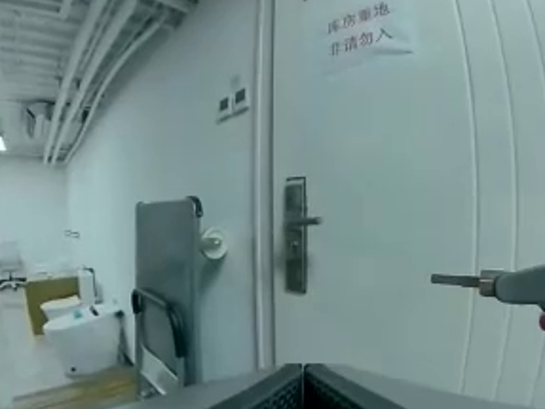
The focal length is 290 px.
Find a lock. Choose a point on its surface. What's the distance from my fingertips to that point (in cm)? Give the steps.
Where the fingertips would meet: pixel (317, 356), depth ~ 11.0 cm
Lock: pixel (295, 234), depth ~ 82.8 cm
Ahead = object depth - fingertip depth = 82.8 - 11.0 = 71.8 cm
Right of the fingertips ~ -1.5 cm
Down from the fingertips ~ -2.2 cm
Distance = sqrt(ahead**2 + right**2 + down**2) = sqrt(71.8**2 + (-1.5)**2 + (-2.2)**2) = 71.8 cm
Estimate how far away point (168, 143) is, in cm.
146.1
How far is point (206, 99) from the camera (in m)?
1.21
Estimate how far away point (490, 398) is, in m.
0.50
